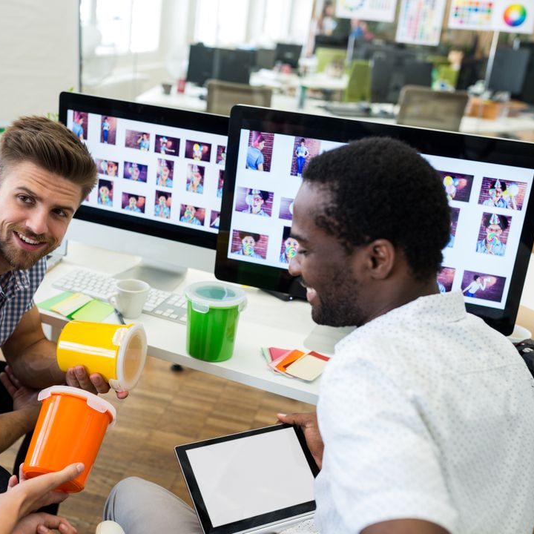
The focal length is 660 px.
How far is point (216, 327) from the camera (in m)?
1.386
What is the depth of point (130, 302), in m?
1.552
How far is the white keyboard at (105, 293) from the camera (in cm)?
166.3
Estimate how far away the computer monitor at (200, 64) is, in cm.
505.1
